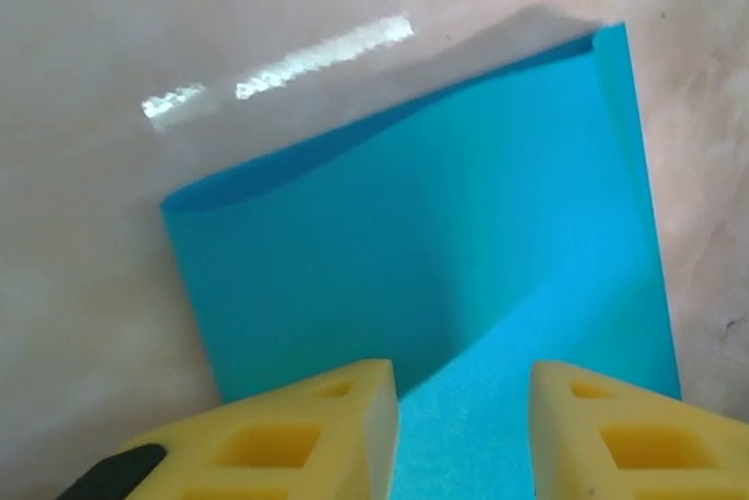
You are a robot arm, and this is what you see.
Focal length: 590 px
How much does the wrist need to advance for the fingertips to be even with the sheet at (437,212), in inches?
Approx. 0.6 in.
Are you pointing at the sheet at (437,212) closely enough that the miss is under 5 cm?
yep
